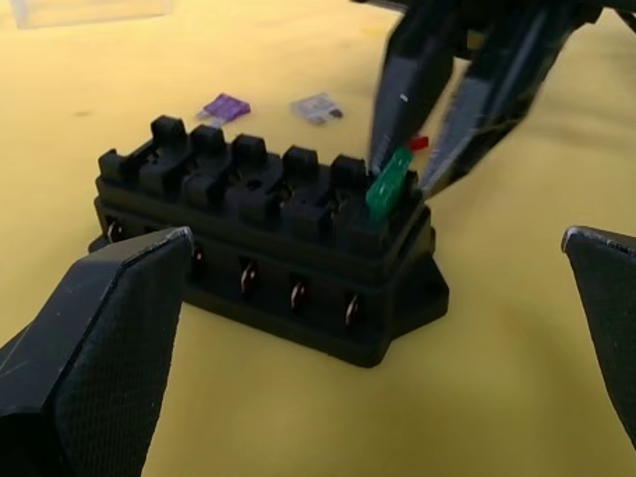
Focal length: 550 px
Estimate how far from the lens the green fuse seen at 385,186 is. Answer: 13.0 centimeters
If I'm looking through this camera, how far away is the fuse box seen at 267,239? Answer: 13.5 centimeters
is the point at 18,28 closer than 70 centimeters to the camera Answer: yes
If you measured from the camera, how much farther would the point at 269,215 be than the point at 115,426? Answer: 6.6 centimeters
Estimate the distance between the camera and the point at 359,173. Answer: 14.3 centimeters
